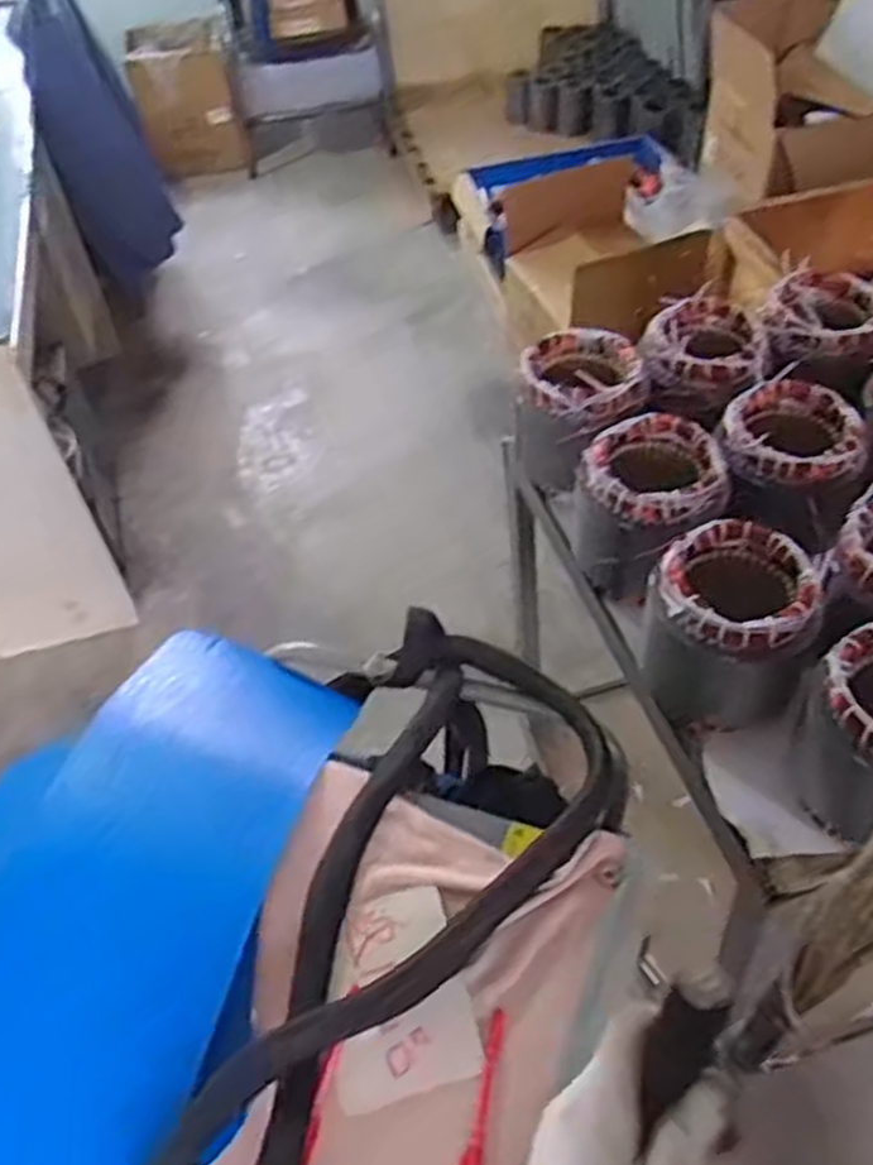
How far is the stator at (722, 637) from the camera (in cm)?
92.4
